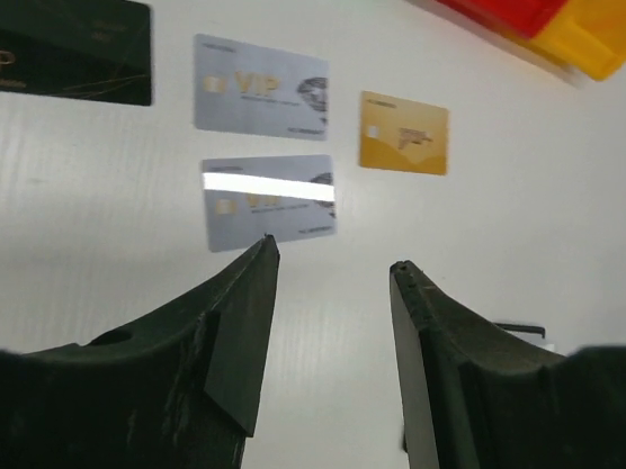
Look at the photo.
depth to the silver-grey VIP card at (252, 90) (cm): 26.2
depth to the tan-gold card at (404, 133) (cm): 32.8
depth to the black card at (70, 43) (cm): 21.1
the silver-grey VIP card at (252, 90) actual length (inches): 3.3
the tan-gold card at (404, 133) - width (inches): 2.1
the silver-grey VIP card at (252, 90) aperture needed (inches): 2.1
